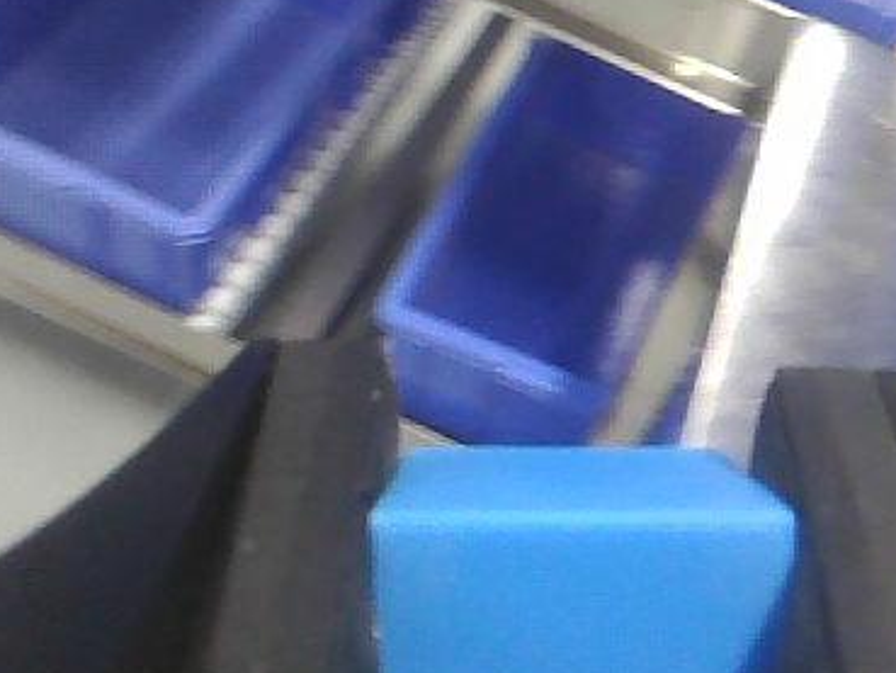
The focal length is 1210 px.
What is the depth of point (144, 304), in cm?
105.9
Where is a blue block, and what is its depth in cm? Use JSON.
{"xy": [576, 630], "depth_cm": 9.5}
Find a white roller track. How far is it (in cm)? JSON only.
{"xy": [290, 205], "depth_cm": 113.7}
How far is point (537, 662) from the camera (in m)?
0.095
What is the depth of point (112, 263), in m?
1.035
